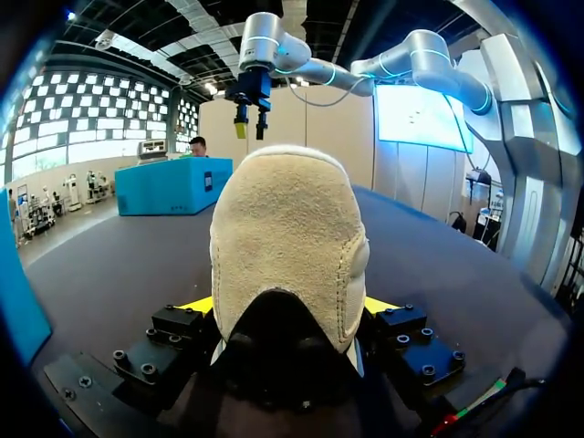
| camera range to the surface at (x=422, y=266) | 20.8 centimeters |
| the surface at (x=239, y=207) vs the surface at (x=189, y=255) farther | the surface at (x=189, y=255) |
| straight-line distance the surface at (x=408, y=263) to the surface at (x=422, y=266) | 2.1 centimeters |
